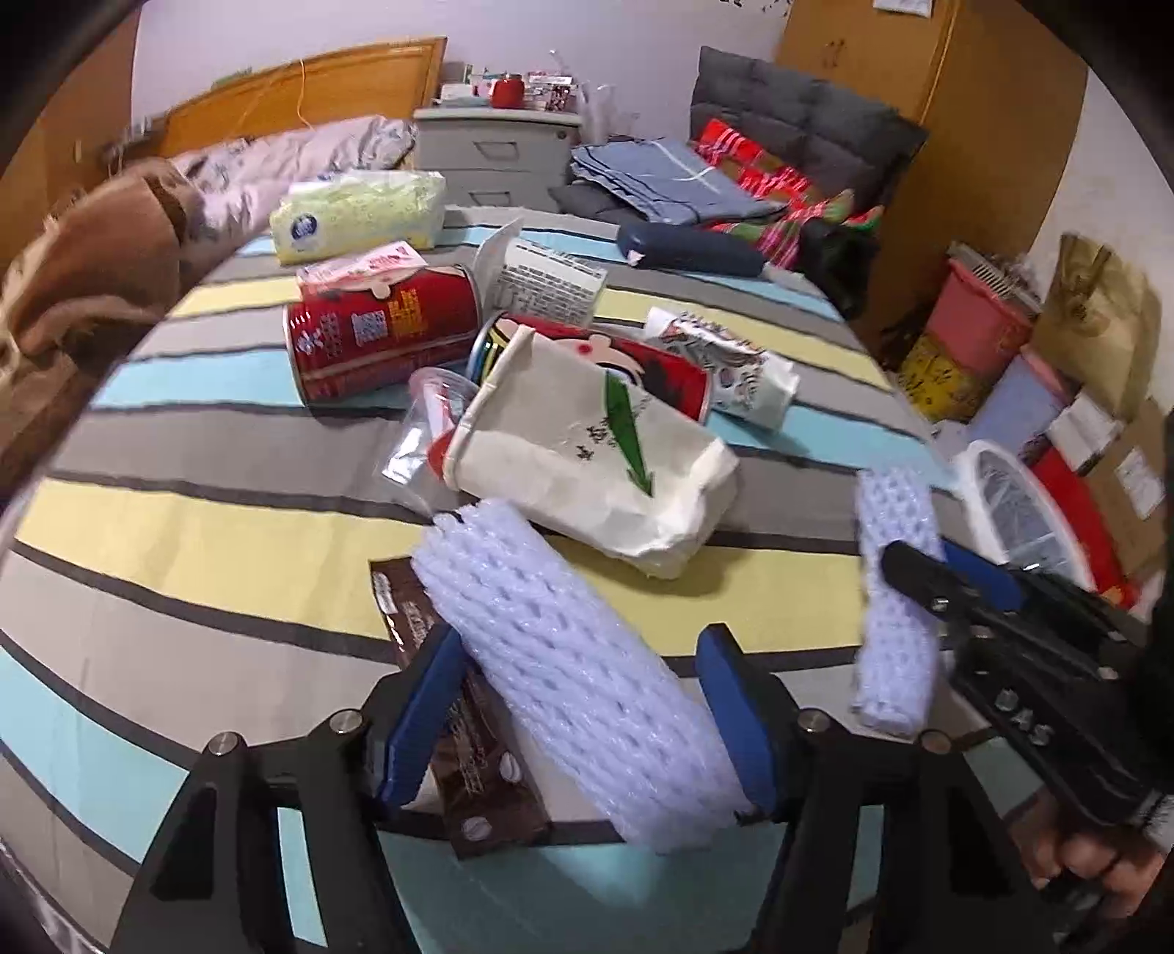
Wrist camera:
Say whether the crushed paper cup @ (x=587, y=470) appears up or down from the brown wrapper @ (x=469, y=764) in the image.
up
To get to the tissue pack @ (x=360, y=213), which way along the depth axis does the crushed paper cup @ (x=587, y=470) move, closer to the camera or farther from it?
farther
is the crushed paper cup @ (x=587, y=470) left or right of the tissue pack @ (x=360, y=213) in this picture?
right
